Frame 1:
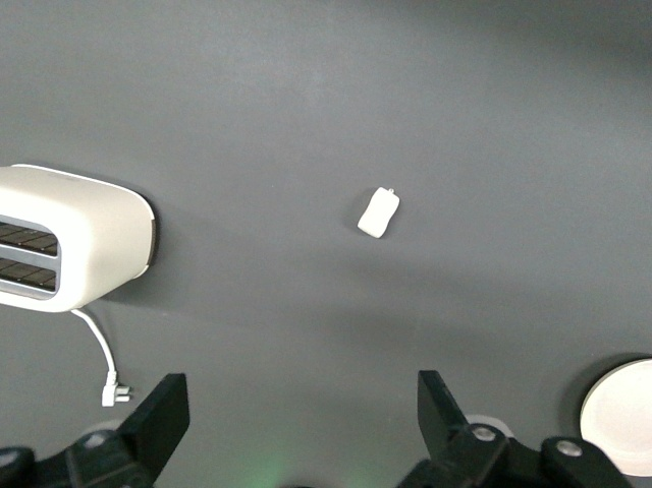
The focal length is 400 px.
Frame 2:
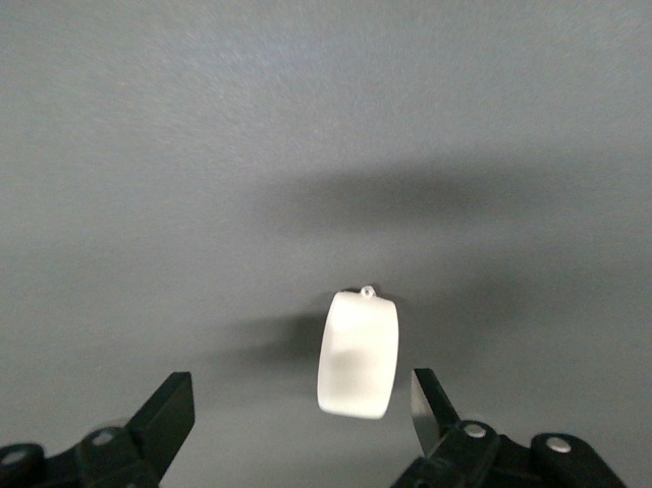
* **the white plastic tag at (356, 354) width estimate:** 4 cm.
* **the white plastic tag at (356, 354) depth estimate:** 19 cm.
